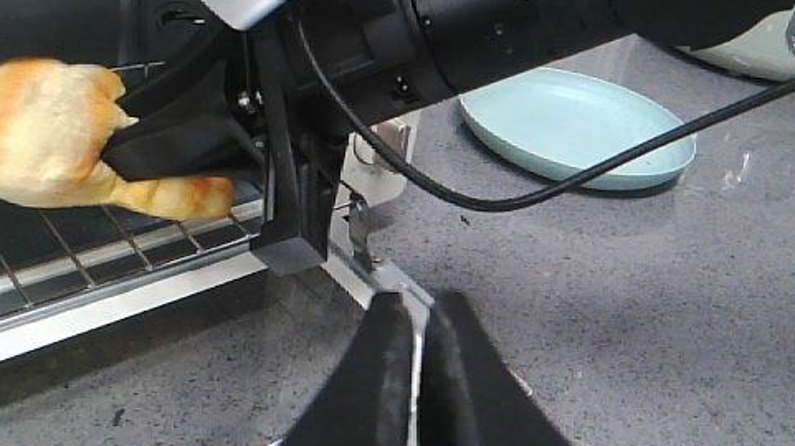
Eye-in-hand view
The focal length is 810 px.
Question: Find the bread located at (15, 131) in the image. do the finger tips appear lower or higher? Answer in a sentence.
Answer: In the image, the finger tips appear lower than the bread located at (15, 131).

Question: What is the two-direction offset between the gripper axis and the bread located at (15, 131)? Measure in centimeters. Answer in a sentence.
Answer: Aligning the claw with the bread located at (15, 131) in gripper coordinates takes 15.0 cm to the left and 4.1 cm down.

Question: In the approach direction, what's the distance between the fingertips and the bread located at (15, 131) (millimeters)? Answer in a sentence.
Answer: Projected onto the approach axis, the distance from the fingertips to the bread located at (15, 131) comes to 193 mm.

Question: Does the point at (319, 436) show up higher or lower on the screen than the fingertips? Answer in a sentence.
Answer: The point at (319, 436) is lower in the frame.

